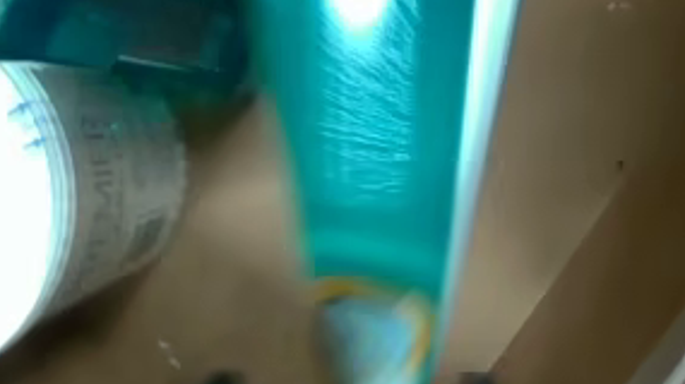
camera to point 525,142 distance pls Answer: It's 22.2 centimeters away.
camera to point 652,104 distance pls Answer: It's 21.4 centimeters away.
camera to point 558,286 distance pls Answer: It's 22.3 centimeters away.
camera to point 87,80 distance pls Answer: It's 17.9 centimeters away.
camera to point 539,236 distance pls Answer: It's 22.4 centimeters away.
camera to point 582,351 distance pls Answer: It's 17.1 centimeters away.
